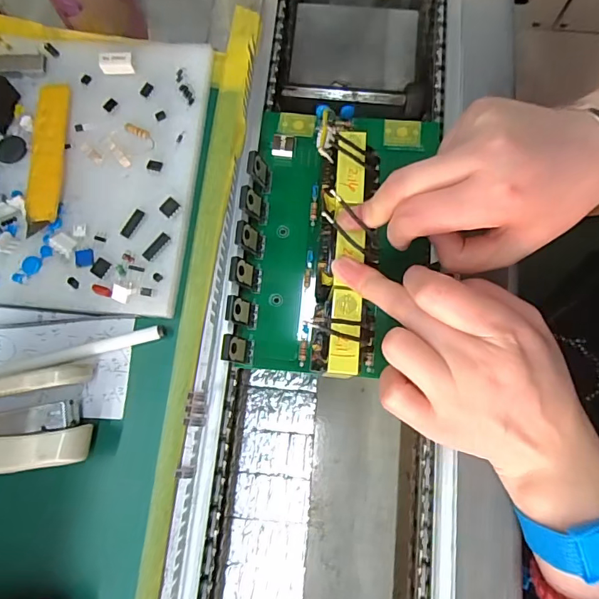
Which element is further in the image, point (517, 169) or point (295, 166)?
point (295, 166)

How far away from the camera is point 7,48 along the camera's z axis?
0.310 metres

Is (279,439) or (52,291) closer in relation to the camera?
(52,291)

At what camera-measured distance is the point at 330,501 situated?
0.364 metres

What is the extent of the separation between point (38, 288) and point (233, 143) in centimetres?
15.0

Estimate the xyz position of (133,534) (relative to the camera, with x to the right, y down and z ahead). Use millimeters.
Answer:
(-91, 130, 257)

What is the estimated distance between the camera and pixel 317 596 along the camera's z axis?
0.348m

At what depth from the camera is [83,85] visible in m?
0.306

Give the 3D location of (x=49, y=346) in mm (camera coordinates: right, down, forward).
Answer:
(-151, 28, 279)

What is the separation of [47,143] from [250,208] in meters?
0.137

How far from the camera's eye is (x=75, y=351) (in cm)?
27.3

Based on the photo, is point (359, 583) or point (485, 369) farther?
point (359, 583)

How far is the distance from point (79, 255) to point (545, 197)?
256 mm

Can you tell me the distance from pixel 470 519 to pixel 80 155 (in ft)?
1.053

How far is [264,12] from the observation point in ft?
1.088

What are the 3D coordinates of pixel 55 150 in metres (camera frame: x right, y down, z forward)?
(-0.155, -0.095, 0.292)

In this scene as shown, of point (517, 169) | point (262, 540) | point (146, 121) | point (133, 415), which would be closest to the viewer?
point (517, 169)

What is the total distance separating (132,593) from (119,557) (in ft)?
0.063

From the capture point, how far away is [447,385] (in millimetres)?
204

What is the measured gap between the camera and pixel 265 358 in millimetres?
285

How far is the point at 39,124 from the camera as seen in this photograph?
29.5 cm

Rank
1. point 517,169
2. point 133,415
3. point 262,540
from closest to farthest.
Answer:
1. point 517,169
2. point 133,415
3. point 262,540

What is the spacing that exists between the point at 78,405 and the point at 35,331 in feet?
0.179
